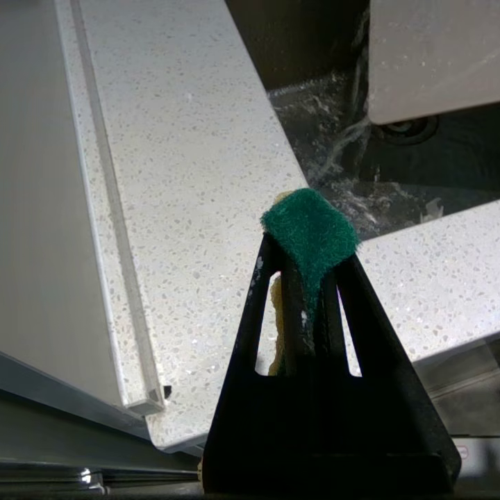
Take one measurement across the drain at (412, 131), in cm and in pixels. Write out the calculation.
Actual size ≈ 9.1 cm
Endpoints: (380, 137), (436, 127)
Apparent size = √((436 − 380)² + (137 − 127)²) = 57 px
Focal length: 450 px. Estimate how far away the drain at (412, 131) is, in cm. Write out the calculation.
Depth = focal length × actual size ÷ apparent size = 450 × 9.1 ÷ 57 = 71.8 cm
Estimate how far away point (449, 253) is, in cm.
34.2
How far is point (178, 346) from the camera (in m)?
0.316
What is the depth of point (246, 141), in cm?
40.7
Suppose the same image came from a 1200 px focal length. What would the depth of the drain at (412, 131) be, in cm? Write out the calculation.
Depth = focal length × actual size ÷ apparent size = 1200 × 9.1 ÷ 57 = 191.6 cm
